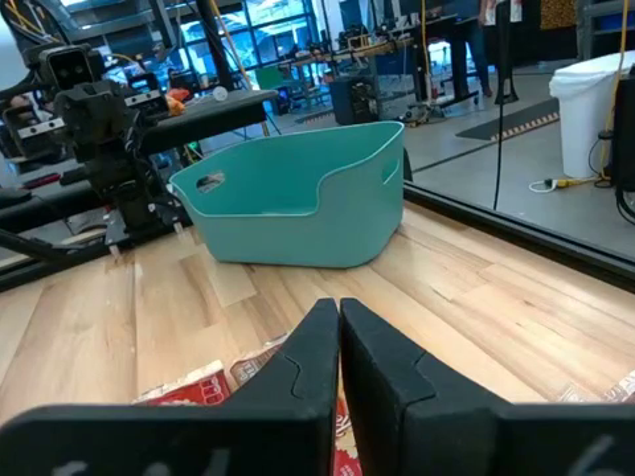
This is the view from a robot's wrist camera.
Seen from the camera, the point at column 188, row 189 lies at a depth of 22.4 inches.
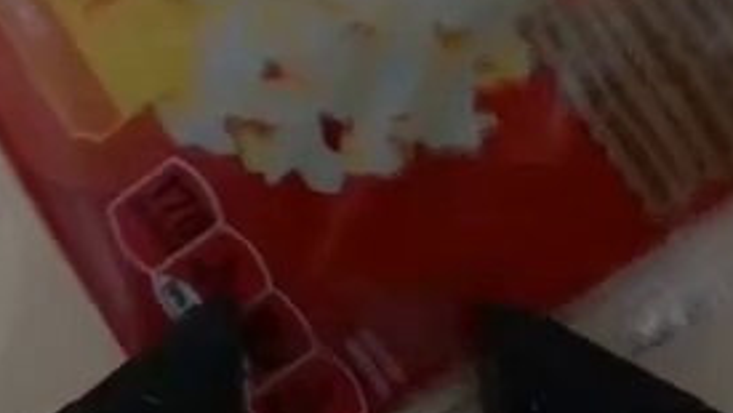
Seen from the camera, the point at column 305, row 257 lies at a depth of 4.1 inches.
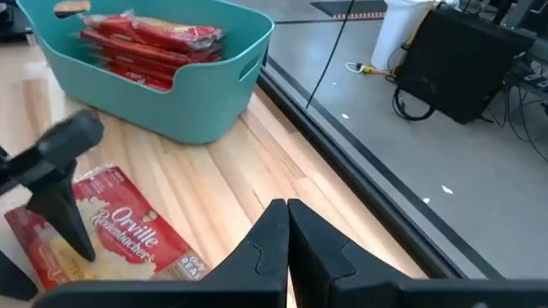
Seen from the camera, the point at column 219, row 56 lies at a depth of 17.8 inches.
